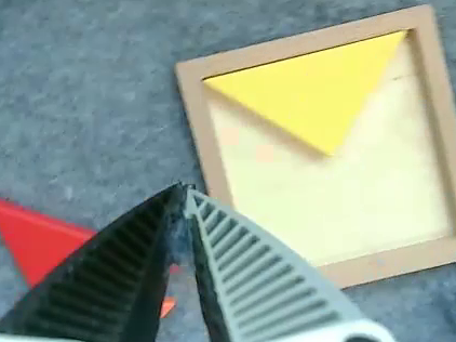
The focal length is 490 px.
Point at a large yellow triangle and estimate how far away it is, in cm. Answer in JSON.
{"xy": [313, 94], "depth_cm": 22.1}
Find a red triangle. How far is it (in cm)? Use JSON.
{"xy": [39, 240], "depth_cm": 22.3}
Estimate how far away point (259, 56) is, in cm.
22.2
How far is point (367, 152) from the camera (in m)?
0.231
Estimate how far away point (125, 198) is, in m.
0.232
